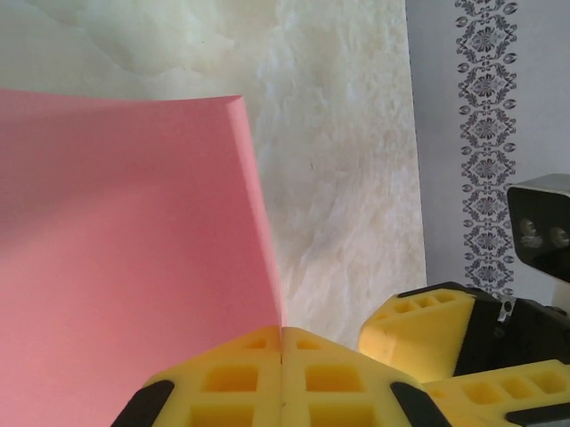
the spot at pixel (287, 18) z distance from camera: 8.9 in
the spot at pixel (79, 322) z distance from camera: 5.0 in
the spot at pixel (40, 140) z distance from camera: 4.6 in
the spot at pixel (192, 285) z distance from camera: 6.7 in
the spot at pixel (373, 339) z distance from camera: 6.2 in
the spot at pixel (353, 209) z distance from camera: 12.4 in
